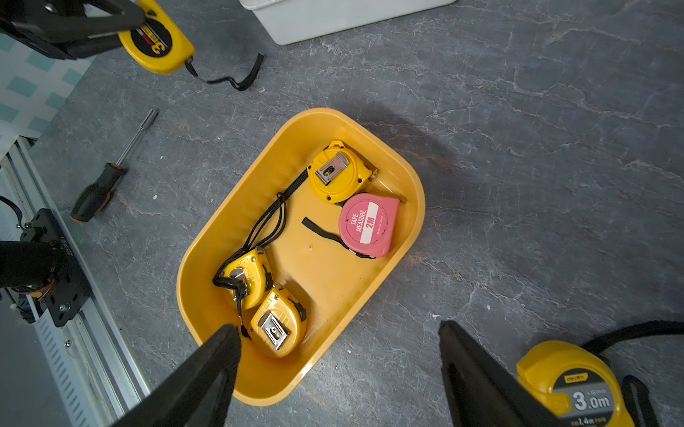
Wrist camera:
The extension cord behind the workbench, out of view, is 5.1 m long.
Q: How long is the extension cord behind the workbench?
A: 5.1 m
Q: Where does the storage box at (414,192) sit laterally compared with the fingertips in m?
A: 0.063 right
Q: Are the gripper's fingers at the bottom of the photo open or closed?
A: The gripper is open, with a wide gap between its fingers.
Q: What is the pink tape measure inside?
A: A yellow tray.
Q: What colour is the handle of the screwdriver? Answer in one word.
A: Black
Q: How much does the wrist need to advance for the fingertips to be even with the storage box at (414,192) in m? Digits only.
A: 0.121
